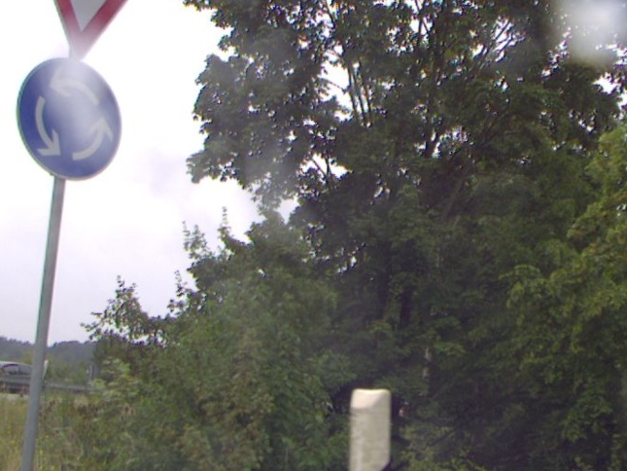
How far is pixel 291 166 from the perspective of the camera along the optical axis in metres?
16.0

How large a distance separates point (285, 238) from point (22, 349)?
159ft

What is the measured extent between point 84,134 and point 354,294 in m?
12.4

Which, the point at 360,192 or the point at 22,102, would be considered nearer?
the point at 22,102

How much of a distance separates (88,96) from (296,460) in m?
5.27

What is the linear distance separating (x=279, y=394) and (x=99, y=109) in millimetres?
4379

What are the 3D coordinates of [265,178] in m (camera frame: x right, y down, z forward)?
(-0.80, -0.89, 16.43)

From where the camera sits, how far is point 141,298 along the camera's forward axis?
45.9 ft

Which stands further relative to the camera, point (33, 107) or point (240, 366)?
point (240, 366)

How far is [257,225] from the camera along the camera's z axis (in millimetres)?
12195

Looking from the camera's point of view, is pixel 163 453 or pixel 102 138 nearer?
pixel 102 138

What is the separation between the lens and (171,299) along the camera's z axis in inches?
550

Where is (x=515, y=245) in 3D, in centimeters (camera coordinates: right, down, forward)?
(311, 17, 1490)

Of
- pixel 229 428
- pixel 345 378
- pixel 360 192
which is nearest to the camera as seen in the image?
pixel 229 428

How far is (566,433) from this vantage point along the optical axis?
1269 centimetres

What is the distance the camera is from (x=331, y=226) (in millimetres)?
17008

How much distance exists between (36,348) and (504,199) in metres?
44.8

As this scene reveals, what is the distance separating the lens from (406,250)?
1595cm

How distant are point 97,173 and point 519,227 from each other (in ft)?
42.4

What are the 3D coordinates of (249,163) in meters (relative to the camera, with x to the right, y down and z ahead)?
(-1.02, -1.08, 15.54)

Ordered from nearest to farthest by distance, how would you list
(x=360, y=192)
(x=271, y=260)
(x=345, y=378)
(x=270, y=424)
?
1. (x=270, y=424)
2. (x=345, y=378)
3. (x=271, y=260)
4. (x=360, y=192)

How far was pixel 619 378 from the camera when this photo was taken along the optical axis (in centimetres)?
1387

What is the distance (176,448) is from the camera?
27.7 ft
